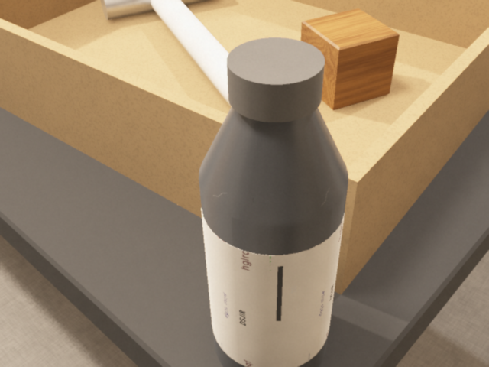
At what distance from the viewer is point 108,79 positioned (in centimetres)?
31.2

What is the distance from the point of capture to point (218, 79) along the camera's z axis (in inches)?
16.11

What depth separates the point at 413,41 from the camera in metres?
0.489

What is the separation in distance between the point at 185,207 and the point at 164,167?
0.091 feet

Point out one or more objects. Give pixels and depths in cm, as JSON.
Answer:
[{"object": "bottle", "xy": [273, 209], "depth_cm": 17.7}]

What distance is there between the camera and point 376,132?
0.385 meters

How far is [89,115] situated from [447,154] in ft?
0.750

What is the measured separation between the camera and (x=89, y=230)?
32.2 cm

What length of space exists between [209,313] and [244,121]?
133 millimetres

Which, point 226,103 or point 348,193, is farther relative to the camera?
point 226,103

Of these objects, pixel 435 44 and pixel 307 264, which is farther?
pixel 435 44

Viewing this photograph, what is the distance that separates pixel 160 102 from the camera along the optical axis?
0.292 m

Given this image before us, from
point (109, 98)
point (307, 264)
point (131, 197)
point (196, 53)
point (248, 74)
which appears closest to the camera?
point (248, 74)

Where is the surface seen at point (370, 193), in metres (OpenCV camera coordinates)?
(0.058, 0.005, 0.255)

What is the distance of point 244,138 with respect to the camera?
17.4 cm

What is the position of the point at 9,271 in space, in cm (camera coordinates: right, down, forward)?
(-56.9, 21.4, 134.6)

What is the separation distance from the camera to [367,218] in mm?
267

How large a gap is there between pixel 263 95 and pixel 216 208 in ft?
0.145
